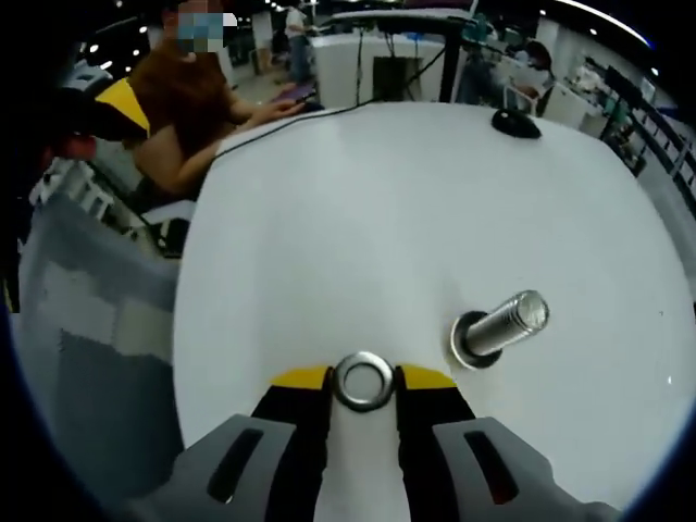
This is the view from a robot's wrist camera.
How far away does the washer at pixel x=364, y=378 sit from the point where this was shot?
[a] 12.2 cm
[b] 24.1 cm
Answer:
a
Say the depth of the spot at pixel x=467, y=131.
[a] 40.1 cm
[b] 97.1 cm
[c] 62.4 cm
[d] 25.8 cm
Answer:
d
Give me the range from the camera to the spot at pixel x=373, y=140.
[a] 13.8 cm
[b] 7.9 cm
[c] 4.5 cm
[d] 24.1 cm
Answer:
d
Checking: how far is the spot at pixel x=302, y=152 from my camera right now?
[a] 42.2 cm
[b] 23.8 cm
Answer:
b
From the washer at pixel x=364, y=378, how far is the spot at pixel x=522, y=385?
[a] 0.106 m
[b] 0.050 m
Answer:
a
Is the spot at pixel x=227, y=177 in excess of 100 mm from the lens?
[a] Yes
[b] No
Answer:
a
